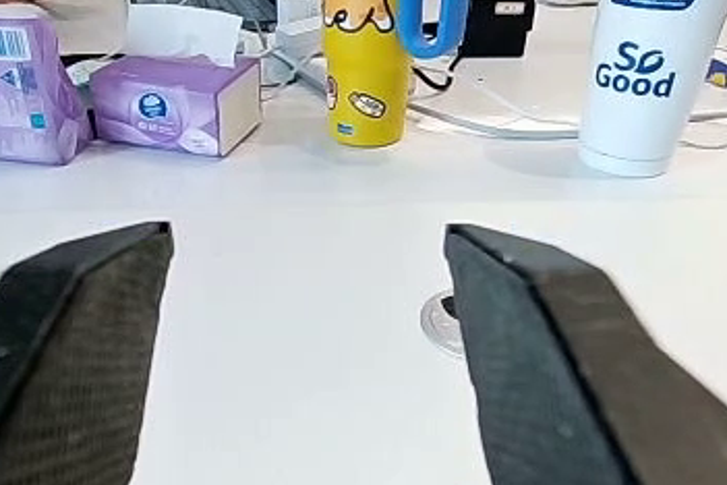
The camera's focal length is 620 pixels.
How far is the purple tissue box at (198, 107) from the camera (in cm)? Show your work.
Real size ≈ 12.6 cm
Endpoints: (96, 107), (262, 107)
Size in pixels = 262 - 96 = 166 px
Depth = focal length × real size / size in pixels = 620 × 12.6 / 166 = 47.1 cm
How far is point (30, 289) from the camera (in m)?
0.07
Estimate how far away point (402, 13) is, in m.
0.42
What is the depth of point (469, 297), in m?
0.09
